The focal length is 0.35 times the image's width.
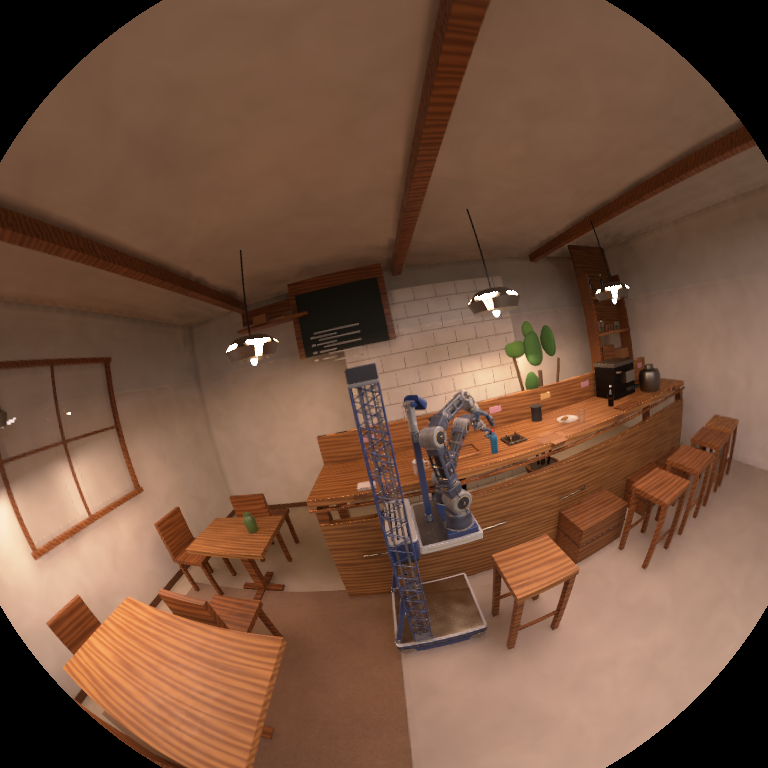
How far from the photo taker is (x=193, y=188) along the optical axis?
96.4 centimetres

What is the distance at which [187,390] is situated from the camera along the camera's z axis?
128.43 inches

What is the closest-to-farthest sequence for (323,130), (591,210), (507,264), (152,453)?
(323,130)
(591,210)
(152,453)
(507,264)

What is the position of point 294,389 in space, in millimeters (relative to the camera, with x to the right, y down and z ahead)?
(-1265, 78, 3635)

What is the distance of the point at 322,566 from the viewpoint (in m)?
2.326

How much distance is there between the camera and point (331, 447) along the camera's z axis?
2423 mm

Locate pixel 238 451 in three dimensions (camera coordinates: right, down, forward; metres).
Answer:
(-2.288, 1.062, 3.686)

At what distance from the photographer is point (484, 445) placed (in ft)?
6.933

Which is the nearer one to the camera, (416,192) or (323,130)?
(323,130)

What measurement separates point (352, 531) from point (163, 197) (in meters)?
2.568

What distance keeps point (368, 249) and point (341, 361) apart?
155.9cm

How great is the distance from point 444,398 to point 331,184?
102.84 inches

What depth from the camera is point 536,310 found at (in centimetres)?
364.6

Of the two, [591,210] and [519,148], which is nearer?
[519,148]

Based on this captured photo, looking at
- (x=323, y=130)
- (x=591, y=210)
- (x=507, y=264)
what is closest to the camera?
(x=323, y=130)

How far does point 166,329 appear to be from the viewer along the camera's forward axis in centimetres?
289.6

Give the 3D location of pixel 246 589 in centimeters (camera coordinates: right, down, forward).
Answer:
(-141.7, 211.8, 191.9)

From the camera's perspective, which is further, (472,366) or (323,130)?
(472,366)

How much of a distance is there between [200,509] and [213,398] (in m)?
1.717

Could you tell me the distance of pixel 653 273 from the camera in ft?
7.393

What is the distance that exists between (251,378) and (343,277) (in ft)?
6.487

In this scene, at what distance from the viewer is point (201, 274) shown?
6.759 ft

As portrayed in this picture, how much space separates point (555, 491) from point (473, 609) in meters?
1.161
